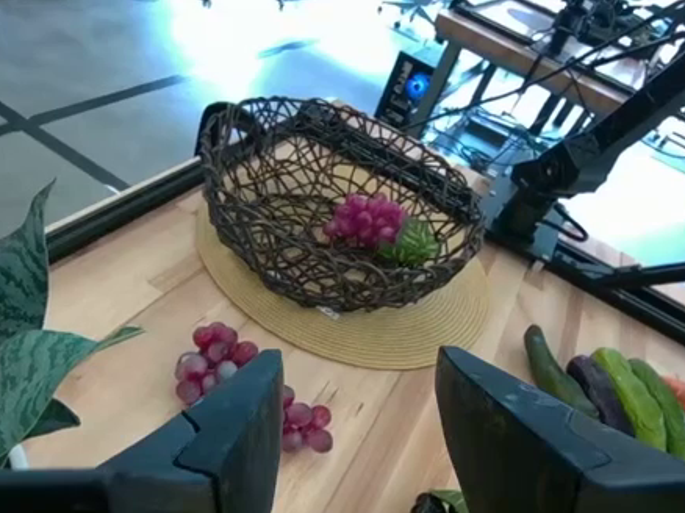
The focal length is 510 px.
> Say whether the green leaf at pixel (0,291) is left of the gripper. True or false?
true
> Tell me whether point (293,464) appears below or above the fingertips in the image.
below
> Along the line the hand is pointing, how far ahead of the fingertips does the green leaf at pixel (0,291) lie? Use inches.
4.4 inches
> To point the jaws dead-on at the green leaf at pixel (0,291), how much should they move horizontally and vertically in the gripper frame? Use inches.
5.9 inches left; 1.0 inches down
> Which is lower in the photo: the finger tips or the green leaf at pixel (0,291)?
the finger tips
